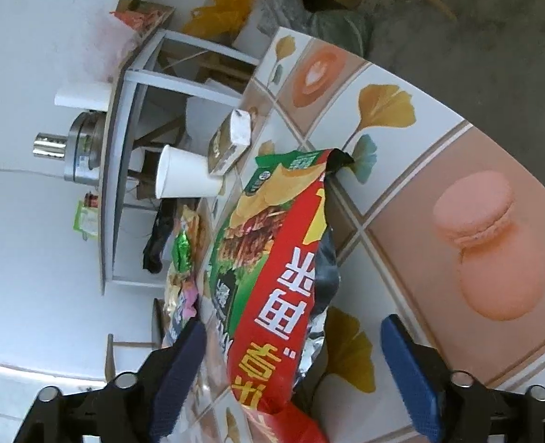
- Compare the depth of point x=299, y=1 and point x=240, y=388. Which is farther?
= point x=299, y=1
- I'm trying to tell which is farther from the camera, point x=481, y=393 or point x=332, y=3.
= point x=332, y=3
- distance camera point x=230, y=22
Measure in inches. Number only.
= 48.0
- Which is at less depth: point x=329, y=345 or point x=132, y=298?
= point x=329, y=345
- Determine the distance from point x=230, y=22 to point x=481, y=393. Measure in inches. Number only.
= 62.9
